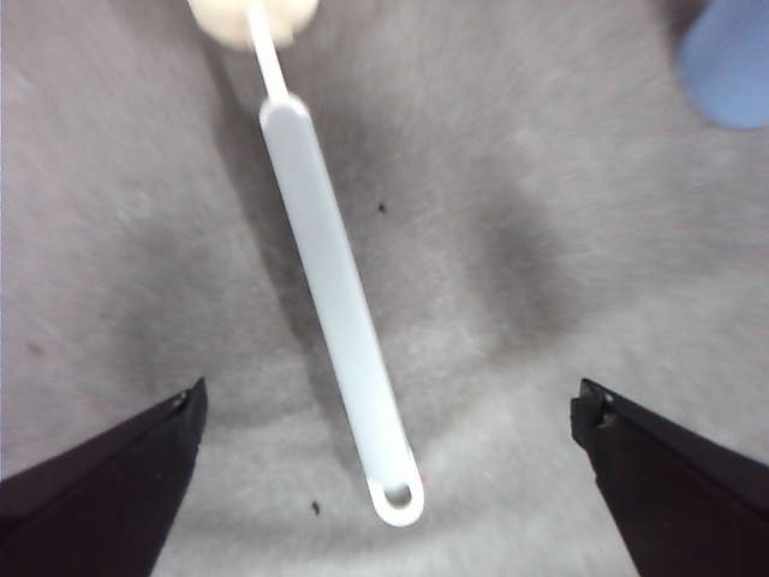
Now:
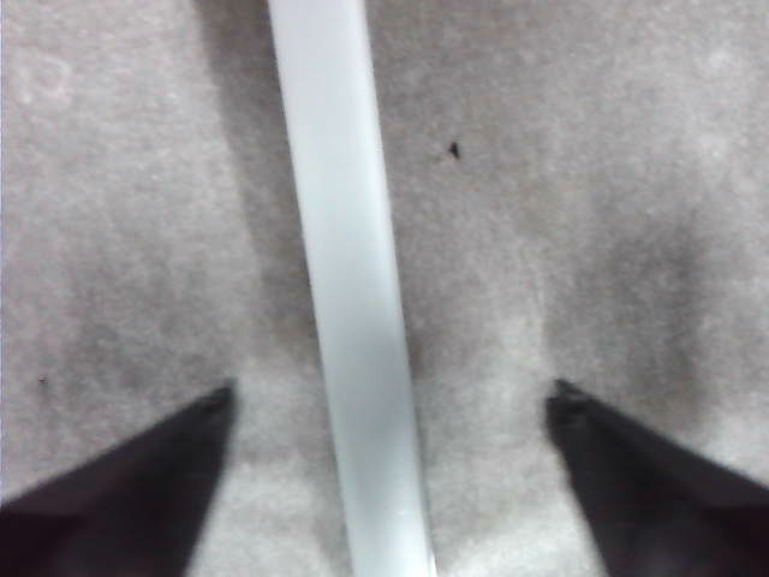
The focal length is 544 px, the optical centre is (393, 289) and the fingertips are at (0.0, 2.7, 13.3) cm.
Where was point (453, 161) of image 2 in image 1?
[382, 214]
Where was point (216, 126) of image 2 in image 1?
[240, 215]
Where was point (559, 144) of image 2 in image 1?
[441, 196]
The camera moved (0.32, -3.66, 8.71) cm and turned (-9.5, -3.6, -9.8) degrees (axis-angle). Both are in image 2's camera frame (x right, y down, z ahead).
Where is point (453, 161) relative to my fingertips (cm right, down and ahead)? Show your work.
Same point in image 1: (382, 214)
Lens distortion: small
With the camera's turn undone = (382, 214) rotated by (9.5, 3.6, 9.8) degrees = (438, 121)
Parallax in y = 121 − 161 = -40 px
Pixels from centre = 121 − 289 = -168 px
Depth = (focal length × move down − pixels from centre × move ahead) / parallax = (544 × (-3.66) − (-168) × 8.71) / (-40) = (-1991.04 − (-1463.28)) / (-40) = -527.76 / (-40) = 13.2 cm
Right of the camera = (x − centre x) × depth / focal length = (453 − 393) × 13.2 / 544 = 1.5 cm
Down from the camera = (y − centre y) × depth / focal length = (161 − 289) × 13.2 / 544 = -3.1 cm
Offset = (right, down, depth) − fingertips = (1.5, -3.1, 13.2) − (0.0, 2.7, 13.3) = (1.5, -5.8, -0.1) cm
Is that point where the fingertips would close? no
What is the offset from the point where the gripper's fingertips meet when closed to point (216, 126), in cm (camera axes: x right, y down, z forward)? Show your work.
Same point in image 1: (240, 215)
Lens distortion: small
With the camera's turn undone = (240, 215) rotated by (9.5, 3.6, 9.8) degrees = (294, 99)
Parallax in x = 294 − 216 = 78 px
Pixels from centre = 294 − 393 = -99 px
Depth = (focal length × move right − pixels from centre × move ahead) / parallax = (544 × 0.32 − (-99) × 8.71) / 78 = (174.08 − (-862.29)) / 78 = 1036.37 / 78 = 13.3 cm
Right of the camera = (x − centre x) × depth / focal length = (216 − 393) × 13.3 / 544 = -4.3 cm
Down from the camera = (y − centre y) × depth / focal length = (126 − 289) × 13.3 / 544 = -4.0 cm
Offset = (right, down, depth) − fingertips = (-4.3, -4.0, 13.3) − (0.0, 2.7, 13.3) = (-4.3, -6.7, 0.0) cm
Is that point where the fingertips would close? no
